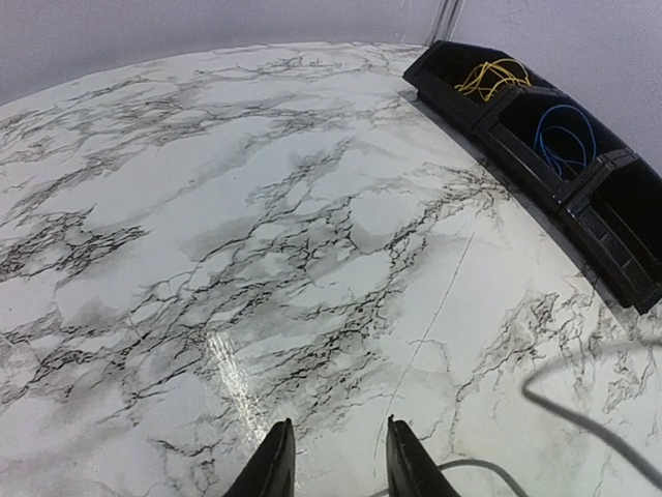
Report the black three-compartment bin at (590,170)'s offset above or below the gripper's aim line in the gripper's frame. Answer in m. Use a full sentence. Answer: The up/down offset of the black three-compartment bin at (590,170) from the tool axis, in the end effector's frame, is 0.052 m up.
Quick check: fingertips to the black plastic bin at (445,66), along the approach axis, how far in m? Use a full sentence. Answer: Looking down the gripper's axis, the fingertips are behind the black plastic bin at (445,66) by 0.387 m.
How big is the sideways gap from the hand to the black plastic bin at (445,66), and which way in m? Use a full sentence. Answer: The lateral offset of the black plastic bin at (445,66) from the gripper fingertips is 0.134 m right.
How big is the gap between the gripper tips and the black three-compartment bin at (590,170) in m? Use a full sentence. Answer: The gap between the jaw tips and the black three-compartment bin at (590,170) is about 0.303 m.
